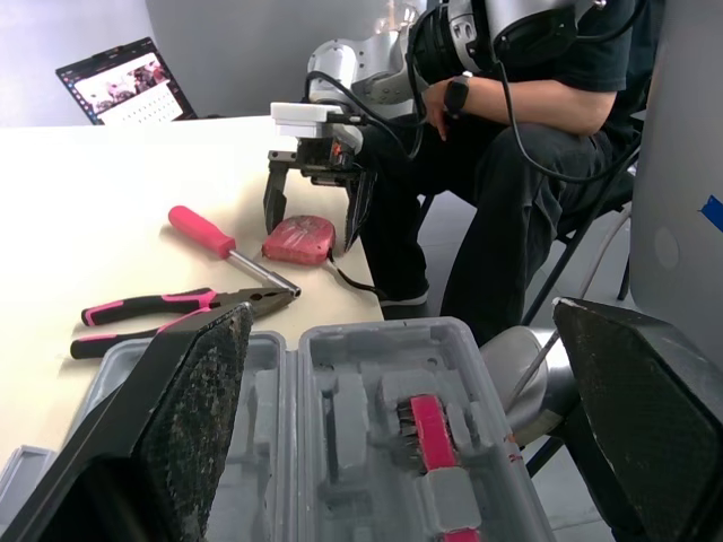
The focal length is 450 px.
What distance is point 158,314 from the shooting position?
0.343m

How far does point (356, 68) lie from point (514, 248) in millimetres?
469

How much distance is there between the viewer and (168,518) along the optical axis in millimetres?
61

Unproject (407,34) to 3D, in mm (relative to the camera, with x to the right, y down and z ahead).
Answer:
(35, -201, 381)

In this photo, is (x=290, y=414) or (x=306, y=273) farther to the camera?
(x=306, y=273)

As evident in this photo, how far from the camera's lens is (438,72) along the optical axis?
1.242 feet

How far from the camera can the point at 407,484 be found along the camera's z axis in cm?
23.2

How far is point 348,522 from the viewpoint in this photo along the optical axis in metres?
0.219

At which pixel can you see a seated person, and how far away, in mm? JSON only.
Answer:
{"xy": [532, 125], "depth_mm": 779}

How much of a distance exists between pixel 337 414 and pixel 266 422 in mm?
41

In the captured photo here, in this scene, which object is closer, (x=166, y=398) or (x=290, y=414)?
(x=166, y=398)

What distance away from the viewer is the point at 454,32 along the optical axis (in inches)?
13.66

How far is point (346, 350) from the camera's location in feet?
0.997

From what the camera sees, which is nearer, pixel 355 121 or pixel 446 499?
pixel 446 499

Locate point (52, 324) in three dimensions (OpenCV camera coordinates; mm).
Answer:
(-239, 43, 336)

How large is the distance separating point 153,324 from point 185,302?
0.095ft

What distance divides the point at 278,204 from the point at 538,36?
251 millimetres

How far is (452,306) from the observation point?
2.837ft
